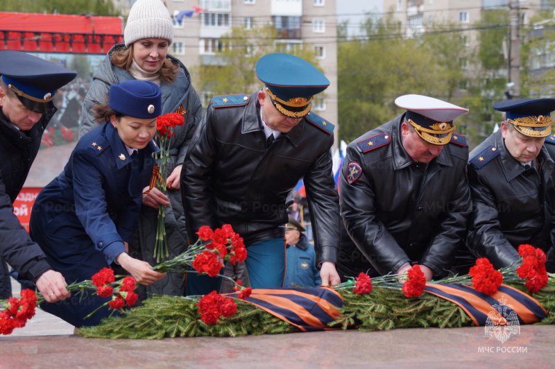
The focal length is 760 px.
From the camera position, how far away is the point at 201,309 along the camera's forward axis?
3.97 m

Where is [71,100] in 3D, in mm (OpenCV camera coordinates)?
(-4400, -1788, 16156)

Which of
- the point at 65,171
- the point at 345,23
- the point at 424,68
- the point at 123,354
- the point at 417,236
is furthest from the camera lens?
the point at 345,23

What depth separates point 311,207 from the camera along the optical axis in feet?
16.1

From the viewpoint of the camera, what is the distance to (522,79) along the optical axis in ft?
113

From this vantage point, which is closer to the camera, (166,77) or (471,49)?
(166,77)

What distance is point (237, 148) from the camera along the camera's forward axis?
15.3ft

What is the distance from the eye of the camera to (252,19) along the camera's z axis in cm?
5175

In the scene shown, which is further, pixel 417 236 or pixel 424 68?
pixel 424 68

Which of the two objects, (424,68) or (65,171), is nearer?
(65,171)

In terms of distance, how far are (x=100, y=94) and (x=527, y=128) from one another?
2872 millimetres

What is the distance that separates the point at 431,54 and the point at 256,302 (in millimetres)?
51131

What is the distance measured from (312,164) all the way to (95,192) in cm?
143

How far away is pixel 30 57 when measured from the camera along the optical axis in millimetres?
4371

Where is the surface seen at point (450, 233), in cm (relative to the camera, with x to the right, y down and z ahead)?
(117, 33, 512)

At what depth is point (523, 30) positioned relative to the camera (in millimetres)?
31812

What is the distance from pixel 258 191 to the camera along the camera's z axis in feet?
15.7

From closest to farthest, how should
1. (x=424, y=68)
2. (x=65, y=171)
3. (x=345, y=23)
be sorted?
(x=65, y=171) < (x=424, y=68) < (x=345, y=23)

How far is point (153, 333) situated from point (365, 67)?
50.3 metres

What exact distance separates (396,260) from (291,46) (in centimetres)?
4556

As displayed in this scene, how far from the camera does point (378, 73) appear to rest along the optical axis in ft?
168

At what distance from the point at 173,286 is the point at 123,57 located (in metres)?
1.55

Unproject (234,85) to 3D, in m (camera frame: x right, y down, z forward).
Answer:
(-2.41, -5.48, 41.91)
